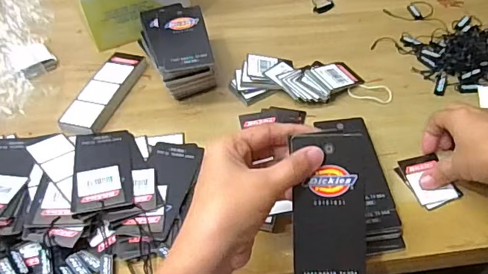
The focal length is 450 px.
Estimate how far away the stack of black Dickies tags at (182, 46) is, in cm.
49.5
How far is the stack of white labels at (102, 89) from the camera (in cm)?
47.8
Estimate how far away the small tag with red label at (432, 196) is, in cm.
40.1
